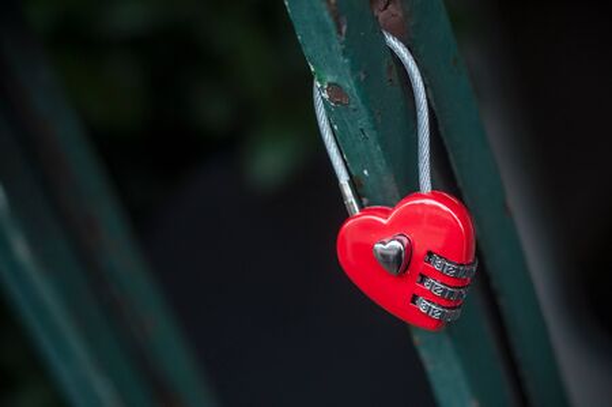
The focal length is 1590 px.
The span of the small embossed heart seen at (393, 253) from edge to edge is 1.1 cm.
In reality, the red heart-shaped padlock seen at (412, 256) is 4.0 cm wide.
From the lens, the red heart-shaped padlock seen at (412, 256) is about 45.9 cm away.
